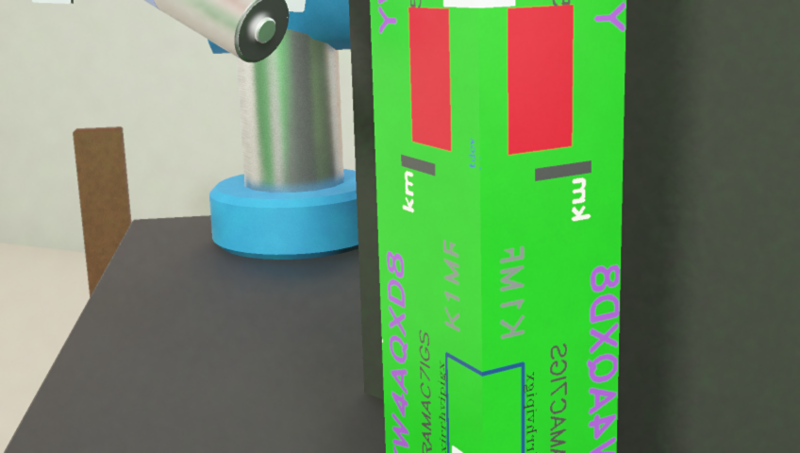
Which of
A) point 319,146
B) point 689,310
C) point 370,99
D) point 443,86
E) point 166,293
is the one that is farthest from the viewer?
point 319,146

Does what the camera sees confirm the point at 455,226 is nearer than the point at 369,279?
Yes

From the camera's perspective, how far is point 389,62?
247mm

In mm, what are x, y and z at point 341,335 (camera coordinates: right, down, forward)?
(-26, 49, 477)

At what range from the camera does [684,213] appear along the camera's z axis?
297 millimetres

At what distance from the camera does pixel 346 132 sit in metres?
3.397

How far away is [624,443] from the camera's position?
32.8cm

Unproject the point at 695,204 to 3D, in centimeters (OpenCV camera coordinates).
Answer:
(8.2, -0.6, 29.4)

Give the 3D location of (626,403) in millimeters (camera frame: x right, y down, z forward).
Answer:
(69, 54, 324)

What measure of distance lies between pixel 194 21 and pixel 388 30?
5.1 centimetres

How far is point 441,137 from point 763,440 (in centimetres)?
13.5

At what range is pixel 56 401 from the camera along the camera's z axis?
1.354 feet

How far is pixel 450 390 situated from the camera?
0.244m

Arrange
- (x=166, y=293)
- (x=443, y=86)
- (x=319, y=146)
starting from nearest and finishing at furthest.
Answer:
(x=443, y=86) → (x=166, y=293) → (x=319, y=146)

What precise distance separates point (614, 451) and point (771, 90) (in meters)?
0.101

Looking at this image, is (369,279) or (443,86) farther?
(369,279)

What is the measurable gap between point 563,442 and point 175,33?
11.524ft

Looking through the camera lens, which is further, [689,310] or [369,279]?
[369,279]

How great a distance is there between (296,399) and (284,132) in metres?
0.231

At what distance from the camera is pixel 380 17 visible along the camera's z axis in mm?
248

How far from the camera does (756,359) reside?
11.42 inches

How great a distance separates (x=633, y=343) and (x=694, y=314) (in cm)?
2.4

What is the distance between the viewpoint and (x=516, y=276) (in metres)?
0.230
